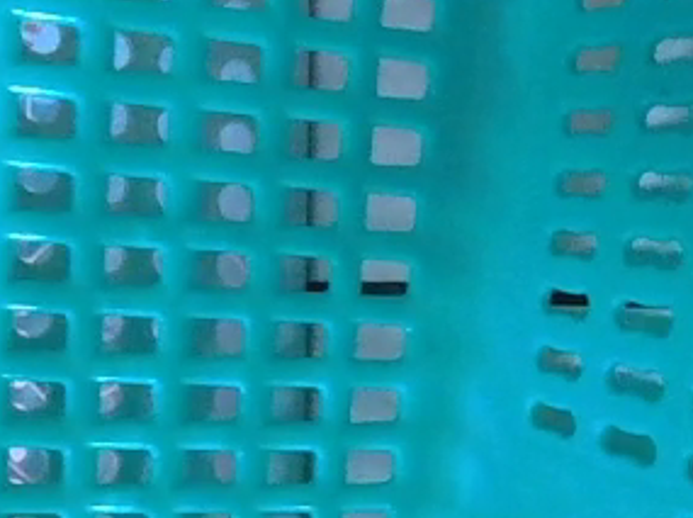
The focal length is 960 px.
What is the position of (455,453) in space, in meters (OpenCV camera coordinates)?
(0.021, 0.037, 0.182)

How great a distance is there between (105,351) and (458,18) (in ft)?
0.288

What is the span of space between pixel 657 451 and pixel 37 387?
100mm

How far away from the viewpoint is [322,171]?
0.178 meters

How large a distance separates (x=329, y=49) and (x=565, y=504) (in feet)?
0.291

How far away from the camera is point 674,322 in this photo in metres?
0.143

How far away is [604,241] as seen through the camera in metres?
0.156

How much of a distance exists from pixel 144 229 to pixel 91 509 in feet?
0.165

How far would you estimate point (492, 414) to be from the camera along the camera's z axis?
0.175 meters

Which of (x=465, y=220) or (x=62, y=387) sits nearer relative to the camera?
(x=62, y=387)

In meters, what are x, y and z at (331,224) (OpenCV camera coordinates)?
(-0.003, -0.006, 0.180)

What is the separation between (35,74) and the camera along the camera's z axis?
0.156 meters

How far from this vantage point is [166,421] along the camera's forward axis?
16.9cm

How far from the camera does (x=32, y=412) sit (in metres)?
0.159

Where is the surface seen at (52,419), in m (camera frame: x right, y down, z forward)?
(-0.051, 0.028, 0.160)

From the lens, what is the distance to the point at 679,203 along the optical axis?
5.70 inches

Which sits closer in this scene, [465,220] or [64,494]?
[64,494]

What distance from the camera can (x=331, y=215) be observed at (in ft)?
0.589

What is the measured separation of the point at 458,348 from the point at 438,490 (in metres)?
0.027

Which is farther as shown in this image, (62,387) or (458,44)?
(458,44)

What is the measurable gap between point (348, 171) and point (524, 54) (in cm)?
3.7
